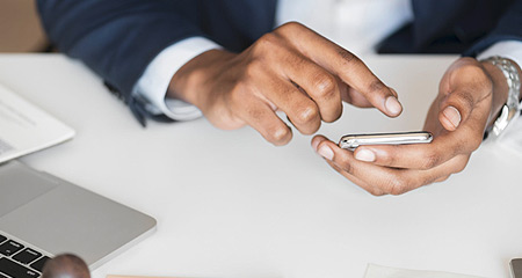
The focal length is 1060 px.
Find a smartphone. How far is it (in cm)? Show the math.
Pixel: (384, 139)
Edge pixels: (339, 141), (432, 136)
Span in the image = √((432 - 339)² + (141 - 136)²) = 93 px
Physical span ≈ 6.6 cm
Depth = focal length × physical span / span in the image = 1060 × 6.6 / 93 = 75.2 cm
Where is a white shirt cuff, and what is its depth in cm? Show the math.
Pixel: (165, 74)
Edge pixels: (153, 114), (191, 37)
Span in the image = √((191 - 153)² + (114 - 37)²) = 86 px
Physical span ≈ 7.5 cm
Depth = focal length × physical span / span in the image = 1060 × 7.5 / 86 = 92.4 cm
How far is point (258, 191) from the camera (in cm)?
80.3
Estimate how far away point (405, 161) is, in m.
0.762
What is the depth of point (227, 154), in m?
0.849
